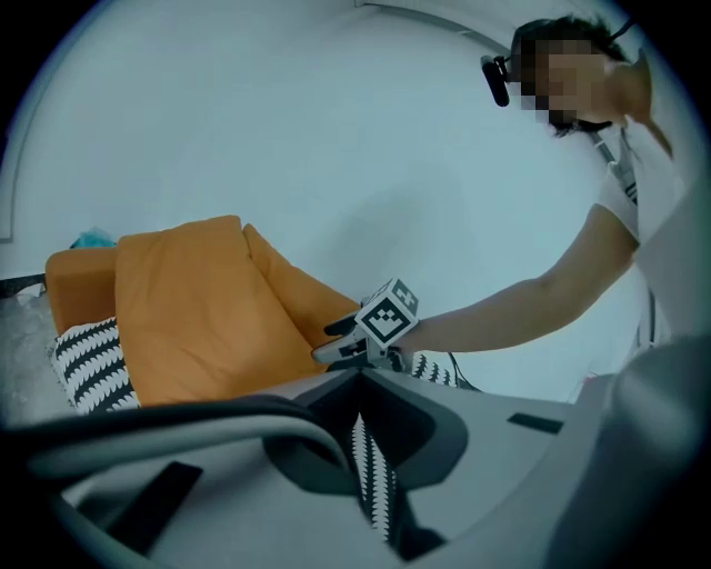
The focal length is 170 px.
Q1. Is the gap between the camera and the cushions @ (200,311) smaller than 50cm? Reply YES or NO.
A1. YES

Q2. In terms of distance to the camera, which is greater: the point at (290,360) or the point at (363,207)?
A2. point at (363,207)

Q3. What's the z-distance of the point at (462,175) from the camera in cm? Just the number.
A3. 52

